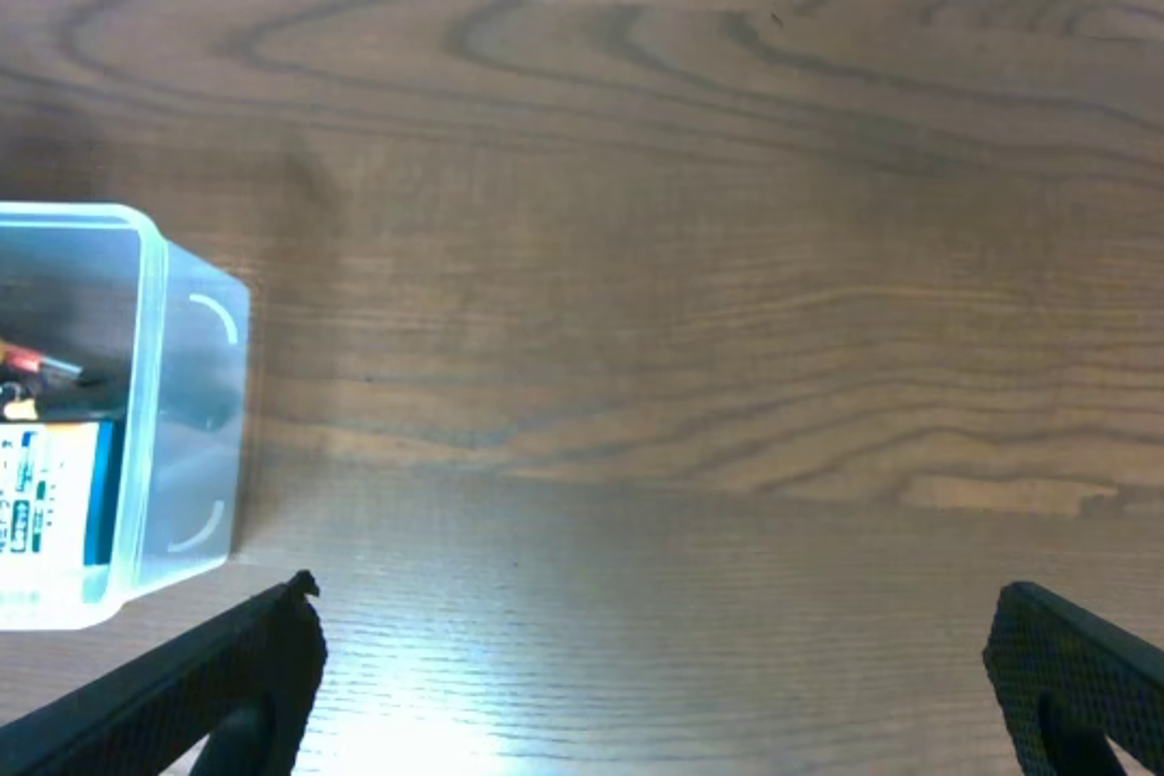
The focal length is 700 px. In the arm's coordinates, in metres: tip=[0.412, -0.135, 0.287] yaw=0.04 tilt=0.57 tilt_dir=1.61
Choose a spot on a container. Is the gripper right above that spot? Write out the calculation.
Container: pixel (98, 294)
Going straight down, the gripper lands at: (650, 525)
Offset right in the image ~ -0.319 m
Offset up in the image ~ 0.130 m
Image right, in the arm's axes = (cos(yaw), sin(yaw)) = (cos(0.04), sin(0.04)) = (0.999, 0.040)
Image up, in the arm's axes = (-sin(yaw), cos(yaw)) = (-0.040, 0.999)
Move = offset right * image right + offset up * image up = -0.319 * (0.999, 0.040) + 0.130 * (-0.040, 0.999) = (-0.324, 0.117) m
New position = tip + move = (0.412, -0.135) + (-0.324, 0.117) = (0.088, -0.018) m
Distance to move = sqrt((-0.324)**2 + 0.117**2) = 0.344 m
Lined up (within 0.02 m)? 0.344 >= 0.02, so no
